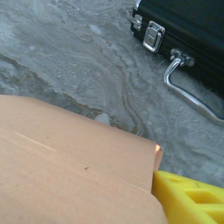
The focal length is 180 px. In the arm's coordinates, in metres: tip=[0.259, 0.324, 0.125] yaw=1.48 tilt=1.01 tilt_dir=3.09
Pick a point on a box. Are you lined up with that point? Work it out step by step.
Box: at (37, 163)
Where the gripper would land if lowered straight down: (95, 181)
Gap right in the image ≈ -0.023 m
Gap up in the image ≈ 0.003 m
Image right, in the arm's axes = (cos(yaw), sin(yaw)) = (cos(1.48), sin(1.48)) = (0.091, 0.996)
Image up, in the arm's axes = (-sin(yaw), cos(yaw)) = (-0.996, 0.091)
Move = gap right × image right + gap up × image up = -0.023 × (0.091, 0.996) + 0.003 × (-0.996, 0.091) = (-0.005, -0.023) m
Target = tip + move = (0.259, 0.324) + (-0.005, -0.023) = (0.254, 0.301) m
Length of the move = √((-0.005)² + (-0.023)²) = 0.024 m
Lined up (within 0.02 m)? 0.024 ≥ 0.02, so no
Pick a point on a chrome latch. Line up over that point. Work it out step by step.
Chrome latch: at (153, 36)
Where the gripper would land if lowered straight down: (95, 181)
Gap right in the image ≈ 0.079 m
Gap up in the image ≈ 0.200 m
Image right, in the arm's axes = (cos(yaw), sin(yaw)) = (cos(1.48), sin(1.48)) = (0.091, 0.996)
Image up, in the arm's axes = (-sin(yaw), cos(yaw)) = (-0.996, 0.091)
Move = gap right × image right + gap up × image up = 0.079 × (0.091, 0.996) + 0.200 × (-0.996, 0.091) = (-0.192, 0.097) m
Target = tip + move = (0.259, 0.324) + (-0.192, 0.097) = (0.067, 0.421) m
Length of the move = √((-0.192)² + 0.097²) = 0.215 m
Already lined up (within 0.02 m)? 0.215 ≥ 0.02, so no
